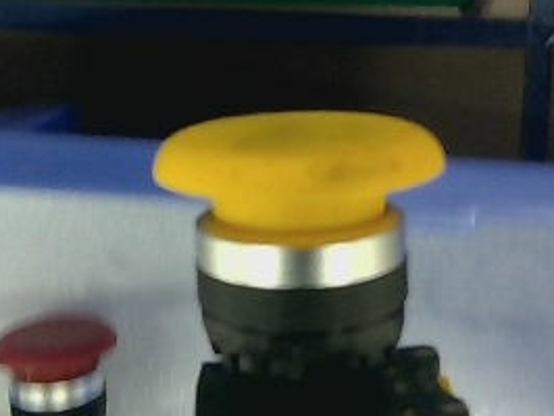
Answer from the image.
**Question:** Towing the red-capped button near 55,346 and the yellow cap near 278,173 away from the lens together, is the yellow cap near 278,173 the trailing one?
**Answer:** Yes.

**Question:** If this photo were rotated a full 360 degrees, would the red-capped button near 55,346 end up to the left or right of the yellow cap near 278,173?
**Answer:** Left.

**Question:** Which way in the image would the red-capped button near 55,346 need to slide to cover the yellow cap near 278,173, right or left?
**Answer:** Right.

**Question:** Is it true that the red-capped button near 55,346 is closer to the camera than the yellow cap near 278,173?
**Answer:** No.

